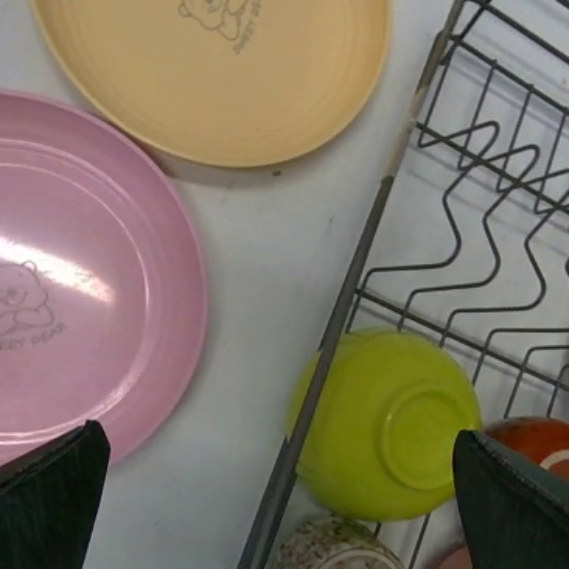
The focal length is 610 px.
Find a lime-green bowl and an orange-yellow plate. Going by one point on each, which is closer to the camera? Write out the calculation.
Lime-green bowl: pixel (395, 403), depth: about 29.4 cm
Orange-yellow plate: pixel (219, 76), depth: about 35.0 cm
Comparison: 29.4 < 35.0
Answer: lime-green bowl
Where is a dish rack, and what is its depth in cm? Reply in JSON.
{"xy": [562, 114], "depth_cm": 41.9}
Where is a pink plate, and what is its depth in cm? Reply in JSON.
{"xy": [10, 293], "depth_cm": 31.7}
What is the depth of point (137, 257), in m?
0.335
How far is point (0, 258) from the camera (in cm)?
31.5
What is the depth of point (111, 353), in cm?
33.2
